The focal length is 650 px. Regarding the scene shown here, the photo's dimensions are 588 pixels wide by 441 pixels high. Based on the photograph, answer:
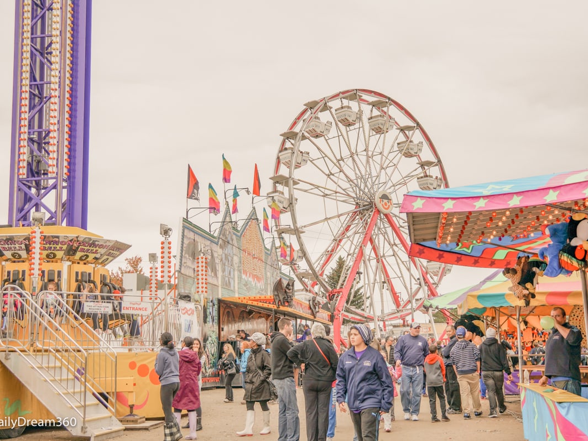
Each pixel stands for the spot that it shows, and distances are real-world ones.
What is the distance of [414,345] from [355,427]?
515 centimetres

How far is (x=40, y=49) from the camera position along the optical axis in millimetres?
20743

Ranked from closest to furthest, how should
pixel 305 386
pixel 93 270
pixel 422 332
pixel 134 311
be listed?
pixel 305 386 < pixel 134 311 < pixel 93 270 < pixel 422 332

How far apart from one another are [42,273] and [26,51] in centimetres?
712

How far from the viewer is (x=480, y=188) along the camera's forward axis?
21.2ft

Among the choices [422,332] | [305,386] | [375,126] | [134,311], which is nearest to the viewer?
[305,386]

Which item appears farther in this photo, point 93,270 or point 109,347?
point 93,270

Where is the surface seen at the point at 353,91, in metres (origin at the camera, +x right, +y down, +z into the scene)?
(2.64, -5.78, 28.88)

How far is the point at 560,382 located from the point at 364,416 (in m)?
2.81

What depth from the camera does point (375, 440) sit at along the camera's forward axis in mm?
6556

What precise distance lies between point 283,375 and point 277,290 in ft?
57.9

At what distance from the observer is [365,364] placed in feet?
22.0

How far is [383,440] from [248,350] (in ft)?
15.3

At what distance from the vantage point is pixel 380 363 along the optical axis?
6.74m

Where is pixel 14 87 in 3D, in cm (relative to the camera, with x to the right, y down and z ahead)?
(-880, -418, 2042)

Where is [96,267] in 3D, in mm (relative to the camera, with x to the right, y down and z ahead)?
(-6023, 1434, 19768)

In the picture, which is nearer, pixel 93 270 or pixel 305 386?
pixel 305 386

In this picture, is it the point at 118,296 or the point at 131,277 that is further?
the point at 131,277

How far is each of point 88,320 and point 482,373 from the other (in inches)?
353

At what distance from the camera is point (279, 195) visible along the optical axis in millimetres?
26940

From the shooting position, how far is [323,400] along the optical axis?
7.56m

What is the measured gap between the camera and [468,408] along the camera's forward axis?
11662 millimetres

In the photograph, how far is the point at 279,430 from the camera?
8376 millimetres
